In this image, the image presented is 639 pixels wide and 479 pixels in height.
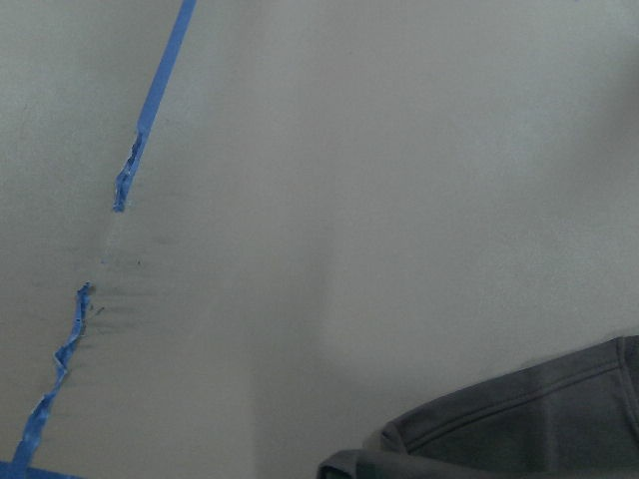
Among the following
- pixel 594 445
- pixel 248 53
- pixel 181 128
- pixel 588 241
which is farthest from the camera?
pixel 248 53

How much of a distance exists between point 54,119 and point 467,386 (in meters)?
0.300

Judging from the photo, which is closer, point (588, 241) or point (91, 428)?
point (91, 428)

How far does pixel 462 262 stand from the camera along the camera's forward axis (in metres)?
0.270

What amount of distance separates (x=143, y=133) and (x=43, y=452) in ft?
0.621

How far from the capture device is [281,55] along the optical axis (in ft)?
1.049

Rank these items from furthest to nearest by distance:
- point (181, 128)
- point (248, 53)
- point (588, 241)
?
point (248, 53)
point (181, 128)
point (588, 241)

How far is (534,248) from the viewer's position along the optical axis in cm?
27.3

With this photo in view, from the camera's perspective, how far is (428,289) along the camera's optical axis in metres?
0.264

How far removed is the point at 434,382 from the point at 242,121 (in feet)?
0.646

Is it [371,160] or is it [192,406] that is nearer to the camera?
[192,406]

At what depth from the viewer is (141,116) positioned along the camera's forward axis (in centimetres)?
30.2

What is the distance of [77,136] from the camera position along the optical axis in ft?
0.972

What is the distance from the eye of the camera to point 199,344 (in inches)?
9.93

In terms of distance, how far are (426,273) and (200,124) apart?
17.1 cm

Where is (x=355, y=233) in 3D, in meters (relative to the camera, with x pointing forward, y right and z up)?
(0.276, 0.021, 0.006)

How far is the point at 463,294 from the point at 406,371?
5.5cm

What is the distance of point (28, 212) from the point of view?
27.8cm

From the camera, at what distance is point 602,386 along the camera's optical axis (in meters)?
0.245

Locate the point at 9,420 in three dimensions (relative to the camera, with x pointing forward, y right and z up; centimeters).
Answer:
(23.7, -16.0, -9.2)

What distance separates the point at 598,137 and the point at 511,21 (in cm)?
10.5

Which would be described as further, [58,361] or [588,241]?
[588,241]

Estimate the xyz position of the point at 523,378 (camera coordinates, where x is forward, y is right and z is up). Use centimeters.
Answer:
(24.6, 10.8, -7.2)
